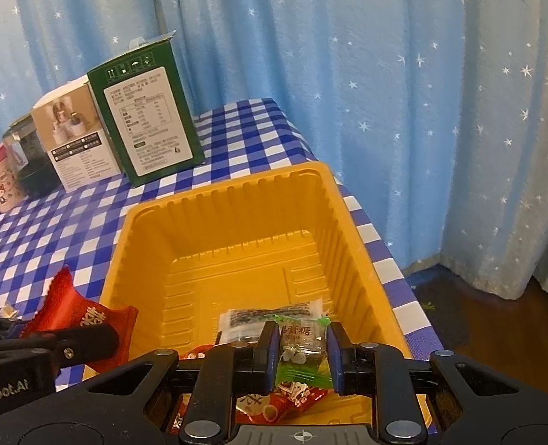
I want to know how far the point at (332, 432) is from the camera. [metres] 0.053
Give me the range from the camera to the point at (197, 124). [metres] 0.677
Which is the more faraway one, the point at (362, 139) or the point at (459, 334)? point at (459, 334)
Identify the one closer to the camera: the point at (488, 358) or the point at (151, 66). point at (151, 66)
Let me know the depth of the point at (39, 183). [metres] 0.585
